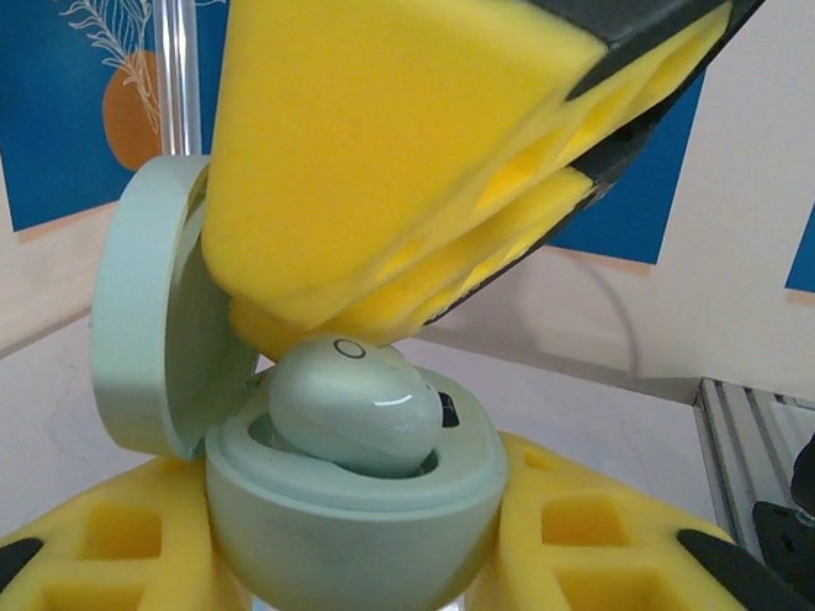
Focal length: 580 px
Question: If the robot picked up the charging case near (314, 534) and carried it over to the pale earbud, would it move up or down in the image?
Answer: up

Question: Quick check: is the pale earbud narrow enough for fingers that open to 1 centimetre?
Answer: no

